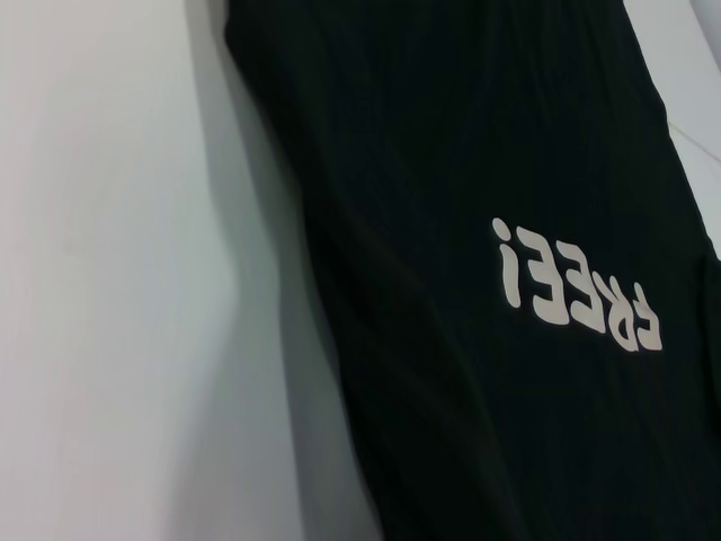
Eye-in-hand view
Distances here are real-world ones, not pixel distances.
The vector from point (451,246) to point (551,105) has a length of 20.4 cm.
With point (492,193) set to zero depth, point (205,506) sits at -17.3 cm.
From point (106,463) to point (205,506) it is 2.9 cm.
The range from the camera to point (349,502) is 21.5 cm.
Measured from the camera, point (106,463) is 16.7 cm away.
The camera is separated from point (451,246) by 30.2 cm.
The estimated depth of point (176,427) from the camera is 18.3 cm.
